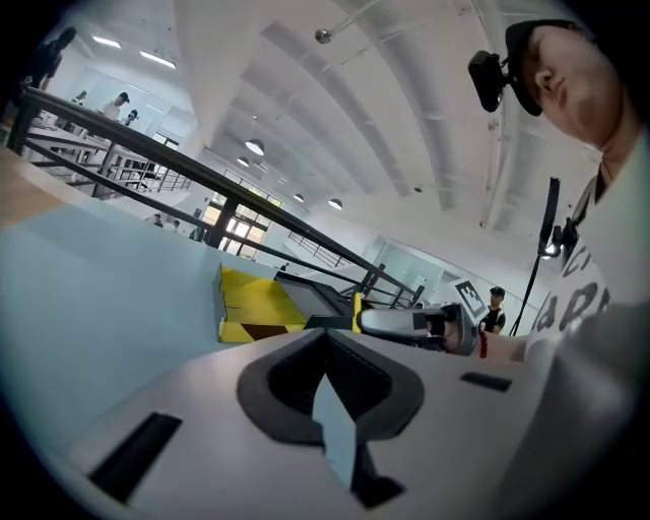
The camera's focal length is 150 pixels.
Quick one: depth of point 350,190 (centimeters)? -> Maybe 485.2 cm.
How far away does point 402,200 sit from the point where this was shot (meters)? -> It's about 4.053 m away.
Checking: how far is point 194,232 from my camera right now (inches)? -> Looks like 171.4 in.
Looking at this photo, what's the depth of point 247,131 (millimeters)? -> Maybe 3376 mm.
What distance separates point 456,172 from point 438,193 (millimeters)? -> 821 mm or so.
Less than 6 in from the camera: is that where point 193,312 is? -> no
